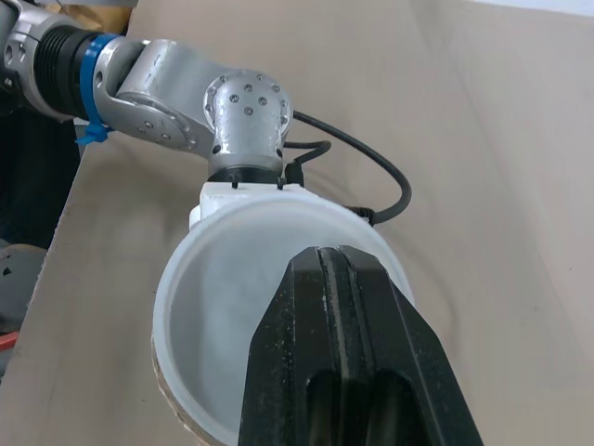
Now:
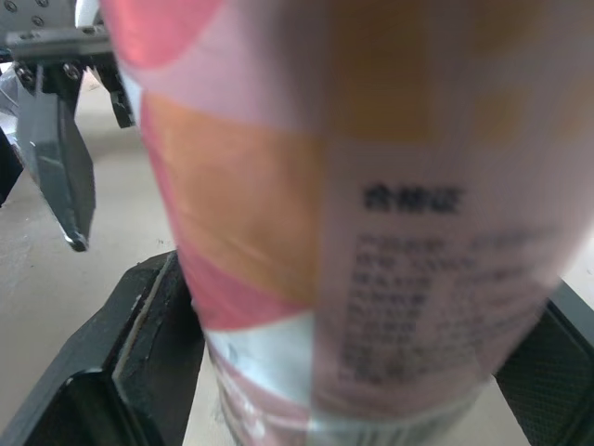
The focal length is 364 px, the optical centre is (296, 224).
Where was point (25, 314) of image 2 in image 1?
[79, 305]
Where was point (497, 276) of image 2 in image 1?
out of view
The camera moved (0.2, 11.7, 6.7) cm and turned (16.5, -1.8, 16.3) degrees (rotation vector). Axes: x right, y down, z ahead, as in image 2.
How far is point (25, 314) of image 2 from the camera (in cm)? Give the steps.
Same point in image 1: (79, 305)
Lens distortion: small
With the camera's turn undone = (79, 305) rotated by (-16.5, 1.8, -16.3) degrees = (116, 489)
Shift in y = 489 - 314 = 175 px
Pixels from centre = 489 - 224 = 265 px
Depth = (focal length × move down - pixels from centre × move ahead) / shift = (364 × 11.7 - 265 × 6.7) / 175 = (4258.8 - 1775.5) / 175 = 2483.3 / 175 = 14.2 cm
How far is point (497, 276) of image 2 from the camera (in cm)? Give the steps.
Same point in image 1: out of view, so can't triangulate
Depth by eye ≈ 4.6 cm
